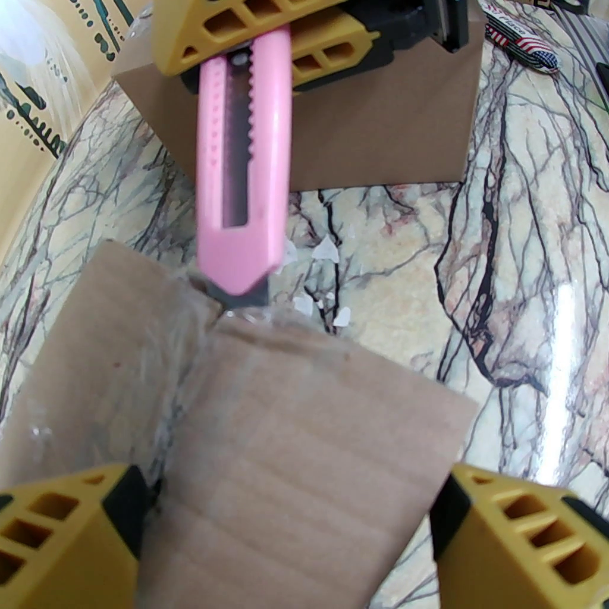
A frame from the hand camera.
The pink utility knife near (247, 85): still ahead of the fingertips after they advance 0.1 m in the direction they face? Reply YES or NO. NO.
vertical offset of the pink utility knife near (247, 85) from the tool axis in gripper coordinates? 0.089 m up.
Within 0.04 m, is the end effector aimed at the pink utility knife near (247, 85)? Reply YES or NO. NO.
